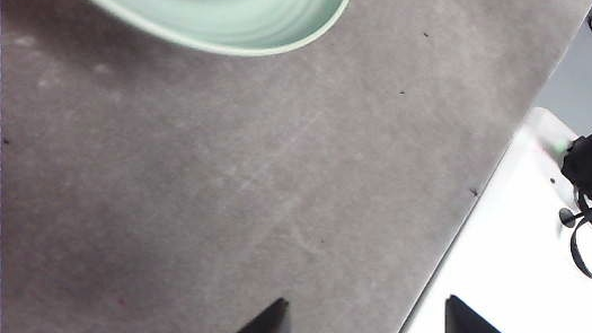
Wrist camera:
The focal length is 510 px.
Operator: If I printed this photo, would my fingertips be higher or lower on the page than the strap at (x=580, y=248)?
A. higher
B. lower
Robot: B. lower
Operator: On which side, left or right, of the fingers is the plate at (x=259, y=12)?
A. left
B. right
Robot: A. left
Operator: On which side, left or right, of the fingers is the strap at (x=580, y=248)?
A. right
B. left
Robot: A. right
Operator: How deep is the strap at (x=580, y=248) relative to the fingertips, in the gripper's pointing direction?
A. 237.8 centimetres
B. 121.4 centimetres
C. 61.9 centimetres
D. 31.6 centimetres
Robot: D. 31.6 centimetres
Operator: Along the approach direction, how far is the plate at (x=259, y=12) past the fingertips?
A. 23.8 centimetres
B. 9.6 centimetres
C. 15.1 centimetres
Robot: A. 23.8 centimetres
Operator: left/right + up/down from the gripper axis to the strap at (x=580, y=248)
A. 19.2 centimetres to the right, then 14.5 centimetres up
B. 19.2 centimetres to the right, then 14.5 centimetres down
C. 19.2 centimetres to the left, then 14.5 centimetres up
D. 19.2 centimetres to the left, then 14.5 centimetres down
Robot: B. 19.2 centimetres to the right, then 14.5 centimetres down
